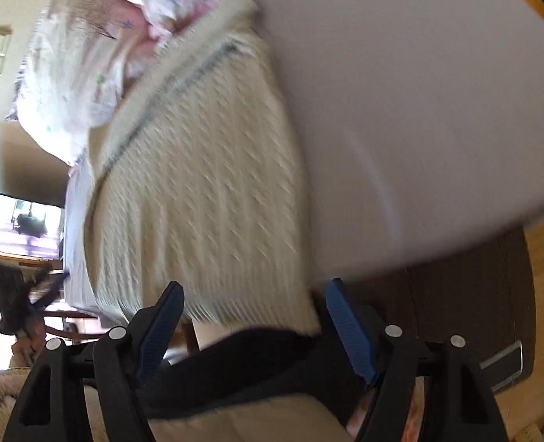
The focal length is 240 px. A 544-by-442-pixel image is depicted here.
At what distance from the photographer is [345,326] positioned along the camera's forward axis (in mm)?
89

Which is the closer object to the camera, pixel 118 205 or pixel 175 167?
pixel 175 167

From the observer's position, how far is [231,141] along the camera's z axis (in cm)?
18.7

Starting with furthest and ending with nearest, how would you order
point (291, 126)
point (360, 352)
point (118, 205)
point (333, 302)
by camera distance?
point (118, 205) → point (291, 126) → point (333, 302) → point (360, 352)

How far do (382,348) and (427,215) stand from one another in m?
0.09

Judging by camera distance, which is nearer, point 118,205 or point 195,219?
point 195,219

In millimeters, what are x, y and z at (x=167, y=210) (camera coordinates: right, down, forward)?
(-106, -11, 233)

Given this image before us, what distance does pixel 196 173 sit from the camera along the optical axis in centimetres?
20.9

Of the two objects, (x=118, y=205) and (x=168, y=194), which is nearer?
(x=168, y=194)

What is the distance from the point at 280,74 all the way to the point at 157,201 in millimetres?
180

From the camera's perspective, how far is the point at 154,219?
0.25m

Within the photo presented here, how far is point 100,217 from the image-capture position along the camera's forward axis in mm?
346

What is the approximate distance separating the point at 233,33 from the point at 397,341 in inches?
10.77

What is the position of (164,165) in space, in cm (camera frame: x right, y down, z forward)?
(-11.5, -6.0, 23.6)

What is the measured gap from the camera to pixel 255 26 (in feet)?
0.62

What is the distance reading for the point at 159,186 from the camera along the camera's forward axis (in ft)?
0.79

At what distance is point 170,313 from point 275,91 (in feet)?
0.53

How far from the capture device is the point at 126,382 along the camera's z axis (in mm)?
47

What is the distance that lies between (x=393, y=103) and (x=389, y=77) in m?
0.02

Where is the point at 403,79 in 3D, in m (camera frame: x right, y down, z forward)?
(0.082, -0.087, 0.115)

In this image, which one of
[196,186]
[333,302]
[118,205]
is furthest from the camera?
[118,205]

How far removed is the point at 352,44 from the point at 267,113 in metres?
0.08

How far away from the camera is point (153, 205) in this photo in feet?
0.81
